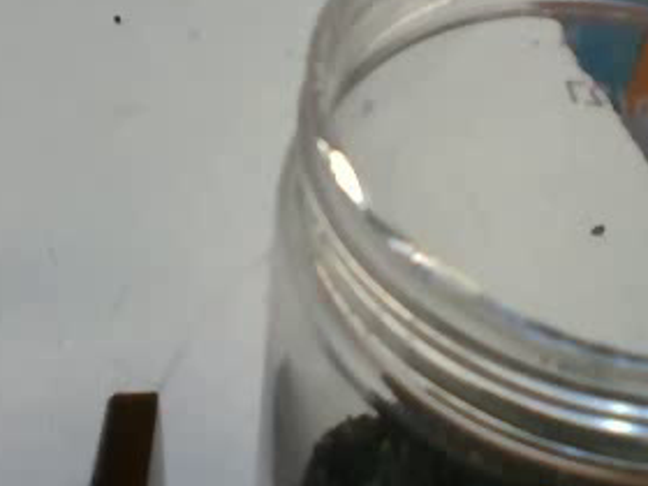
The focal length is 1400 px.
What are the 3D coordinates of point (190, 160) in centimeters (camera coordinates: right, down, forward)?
(-3.4, -2.1, 35.7)

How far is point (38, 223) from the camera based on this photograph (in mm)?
340

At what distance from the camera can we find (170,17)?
0.391m

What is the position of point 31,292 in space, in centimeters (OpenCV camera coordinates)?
(-6.9, 1.2, 32.7)

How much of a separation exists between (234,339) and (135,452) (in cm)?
16.3

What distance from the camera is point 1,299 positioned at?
1.067 feet

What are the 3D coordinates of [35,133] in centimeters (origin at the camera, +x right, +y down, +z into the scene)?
(-7.5, -2.9, 36.0)

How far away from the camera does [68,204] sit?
345 millimetres

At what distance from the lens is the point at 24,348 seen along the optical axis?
31.7 centimetres

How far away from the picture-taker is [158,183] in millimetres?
352

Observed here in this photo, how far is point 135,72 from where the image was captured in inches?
14.82

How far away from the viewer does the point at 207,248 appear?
1.115 feet

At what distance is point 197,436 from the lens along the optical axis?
0.306 meters
